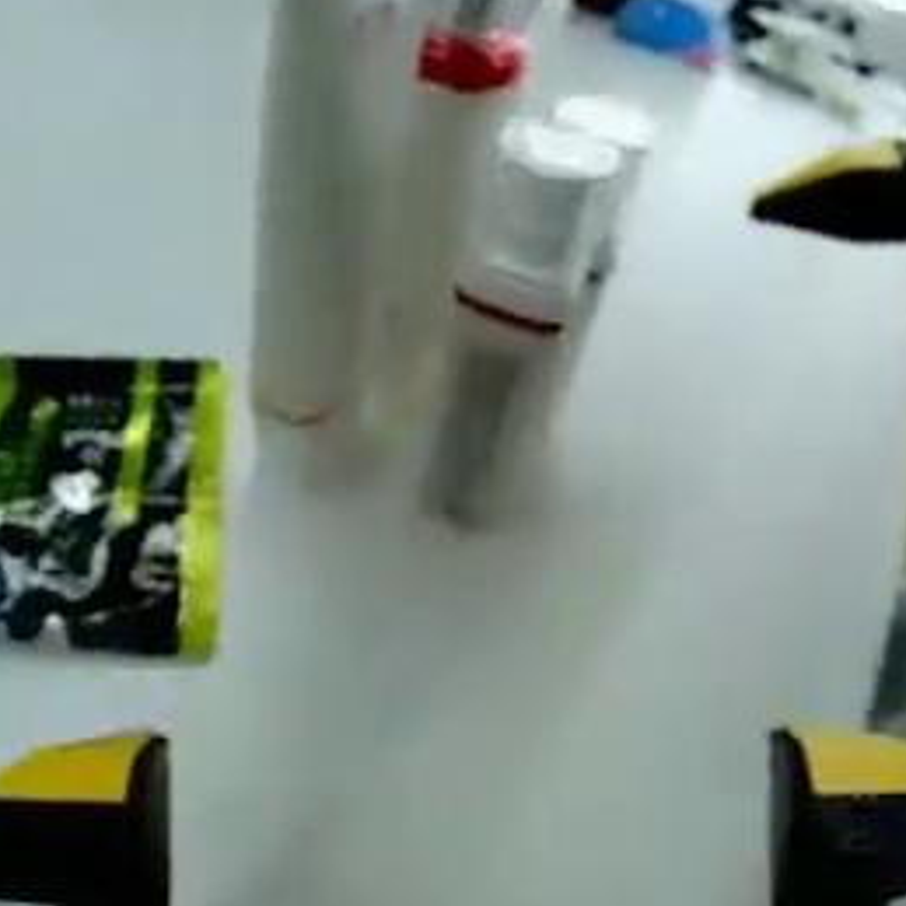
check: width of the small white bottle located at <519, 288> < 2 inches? yes
